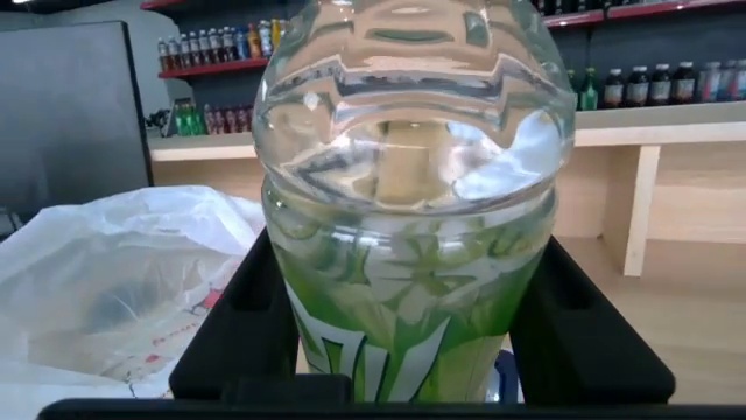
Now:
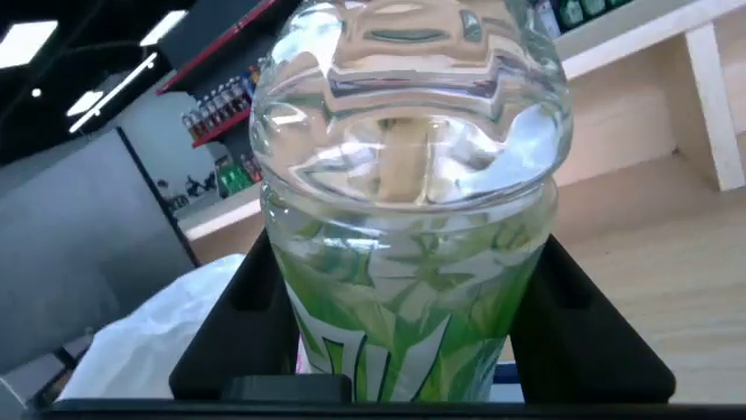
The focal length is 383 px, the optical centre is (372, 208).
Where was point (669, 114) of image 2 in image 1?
[606, 206]
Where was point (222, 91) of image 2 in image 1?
[211, 35]
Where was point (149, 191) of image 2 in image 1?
[131, 97]
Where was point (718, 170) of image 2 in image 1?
[626, 258]
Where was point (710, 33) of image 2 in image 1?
[656, 152]
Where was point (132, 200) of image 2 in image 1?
[108, 98]
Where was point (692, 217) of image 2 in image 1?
[599, 286]
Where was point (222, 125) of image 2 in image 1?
[198, 67]
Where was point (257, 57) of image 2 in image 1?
[260, 18]
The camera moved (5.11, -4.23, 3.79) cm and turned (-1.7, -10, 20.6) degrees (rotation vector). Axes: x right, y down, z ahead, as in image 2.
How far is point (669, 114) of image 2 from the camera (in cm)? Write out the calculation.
Match in image 1: (606, 206)
Lens distortion: small
With the camera's turn undone = (606, 206) rotated by (1.7, 10, -20.6) degrees = (689, 87)
Disparity in y = 87 - 114 = -27 px
Pixels from centre = 87 - 208 = -121 px
Depth = (focal length · move down - pixels from centre · move ahead) / disparity = (383 · (-4.23) - (-121) · 3.79) / (-27) = (-1620.09 - (-458.59)) / (-27) = -1161.5 / (-27) = 43.0 cm
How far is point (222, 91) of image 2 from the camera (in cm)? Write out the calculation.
Match in image 1: (211, 35)
Lens distortion: small
With the camera's turn undone = (211, 35) rotated by (1.7, 10, -20.6) degrees = (234, 86)
Disparity in x = 234 - 222 = 12 px
Pixels from centre = 234 - 372 = -138 px
Depth = (focal length · move right - pixels from centre · move ahead) / disparity = (383 · 5.11 - (-138) · 3.79) / 12 = (1957.13 - (-523.02)) / 12 = 2480.15 / 12 = 206.7 cm
